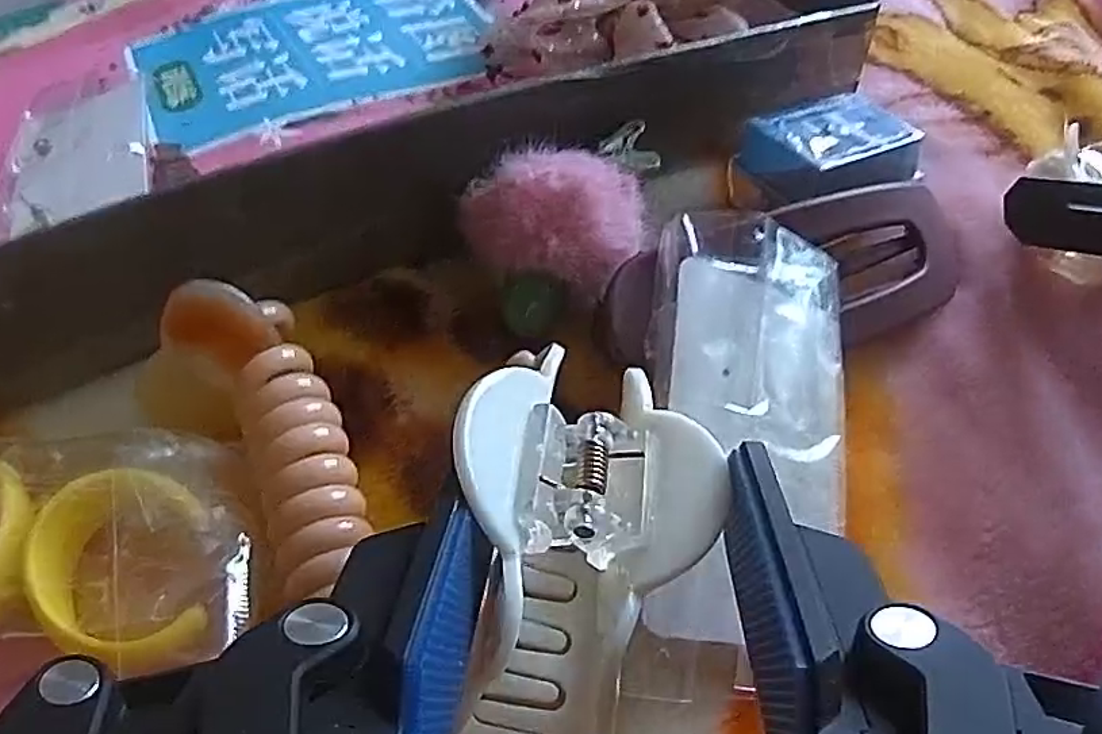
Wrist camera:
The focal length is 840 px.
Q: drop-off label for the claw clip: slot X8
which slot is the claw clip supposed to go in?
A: slot X8
Q: If I drew a straight line from the dark shallow box located at (283,248) to the pink pompom located at (553,221), how long would it be? Report lengths in mm. Tell me briefly.
A: Roughly 55 mm.
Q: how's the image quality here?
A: it's fairly well lit but a bit soft and grainy, with glare on the shiny plastic.
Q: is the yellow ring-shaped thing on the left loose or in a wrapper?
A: in a clear plastic wrapper
Q: How wide does the hand have to open to take the pink pompom located at (553,221)? Report lengths in mm. Tell me briefly.
A: Somewhere near 37 mm.
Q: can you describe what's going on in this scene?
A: a black and blue gripper is around a white claw clip with a metal spring, above a colorful, patterned surface. around it are a peach spiral hair tie, a fuzzy pink ball, a mauve hair clip, a small blue box and some clear plastic packaging. a dark box wall runs across behind them, with more packaged items past it.
